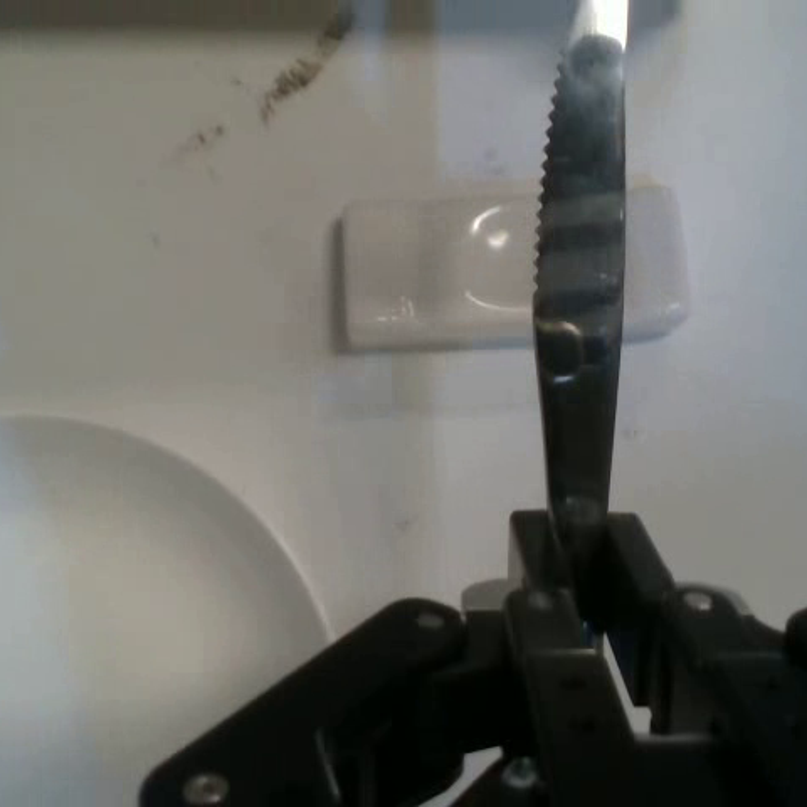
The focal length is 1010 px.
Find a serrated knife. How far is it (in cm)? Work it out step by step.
Position in the image: (579, 305)
Edge pixels: (535, 279), (623, 282)
Span in the image = sqrt((623 - 535)^2 + (282 - 279)^2) = 88 px
True span ≈ 1.4 cm
Depth = focal length * true span / span in the image = 1010 * 1.4 / 88 = 16.1 cm
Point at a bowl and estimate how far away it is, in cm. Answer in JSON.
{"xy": [74, 589], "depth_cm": 30.0}
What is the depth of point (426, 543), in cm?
31.1
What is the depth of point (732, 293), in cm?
32.4
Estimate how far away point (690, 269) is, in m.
0.324
